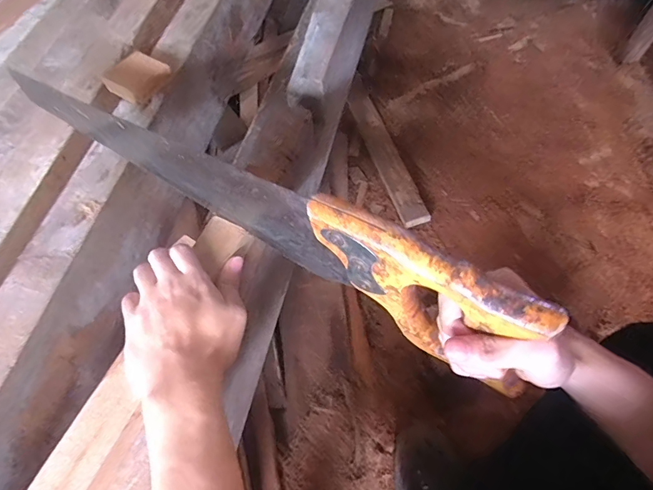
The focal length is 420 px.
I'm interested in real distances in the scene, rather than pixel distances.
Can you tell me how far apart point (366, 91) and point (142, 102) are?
0.673 meters

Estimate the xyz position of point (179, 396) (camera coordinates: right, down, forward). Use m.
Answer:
(-0.096, 0.099, 0.274)

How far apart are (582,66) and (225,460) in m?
1.359

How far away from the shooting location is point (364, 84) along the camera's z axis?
3.540ft

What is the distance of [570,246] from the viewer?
84.1 centimetres

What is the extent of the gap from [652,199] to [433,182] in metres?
0.482

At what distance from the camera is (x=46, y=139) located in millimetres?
487

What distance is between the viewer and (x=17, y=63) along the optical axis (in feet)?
1.857

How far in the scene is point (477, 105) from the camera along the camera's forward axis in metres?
1.081

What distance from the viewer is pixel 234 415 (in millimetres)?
416

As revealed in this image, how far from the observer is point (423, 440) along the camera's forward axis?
0.631m

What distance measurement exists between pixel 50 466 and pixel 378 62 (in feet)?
3.935

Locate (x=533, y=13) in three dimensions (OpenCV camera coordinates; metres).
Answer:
(0.662, -0.739, 1.316)

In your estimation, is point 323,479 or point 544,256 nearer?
point 323,479

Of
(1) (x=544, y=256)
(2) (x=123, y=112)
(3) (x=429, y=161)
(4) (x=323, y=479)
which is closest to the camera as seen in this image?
(2) (x=123, y=112)

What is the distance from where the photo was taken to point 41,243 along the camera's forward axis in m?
0.415

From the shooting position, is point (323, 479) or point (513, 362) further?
point (323, 479)

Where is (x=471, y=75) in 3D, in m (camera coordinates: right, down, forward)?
(0.405, -0.471, 1.148)

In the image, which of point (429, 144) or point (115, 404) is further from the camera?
point (429, 144)

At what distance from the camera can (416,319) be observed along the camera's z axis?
0.318 meters

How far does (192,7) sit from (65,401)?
1.832 feet

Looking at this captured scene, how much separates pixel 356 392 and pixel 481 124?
29.37 inches

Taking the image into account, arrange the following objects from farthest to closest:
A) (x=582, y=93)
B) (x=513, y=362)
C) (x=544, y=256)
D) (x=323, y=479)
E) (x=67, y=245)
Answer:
(x=582, y=93), (x=544, y=256), (x=323, y=479), (x=67, y=245), (x=513, y=362)
